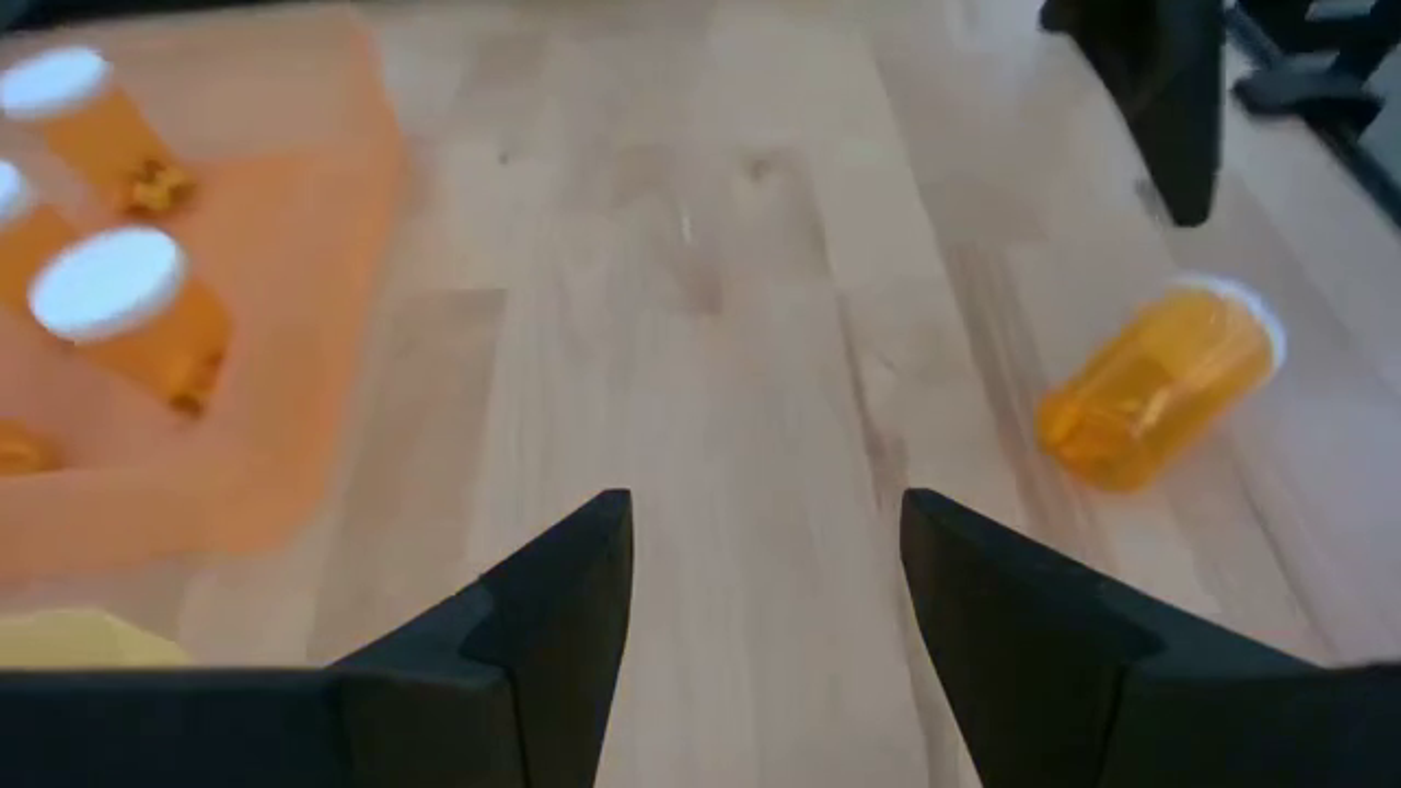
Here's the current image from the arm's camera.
Query: Teleop here, how wide is the bottle at (1198,349) so I can set the jaws?
Result: 0.039 metres
Query: Give the 3D distance separating the round white cap at (110,283) and the bottle at (1198,349).
Result: 0.349 metres
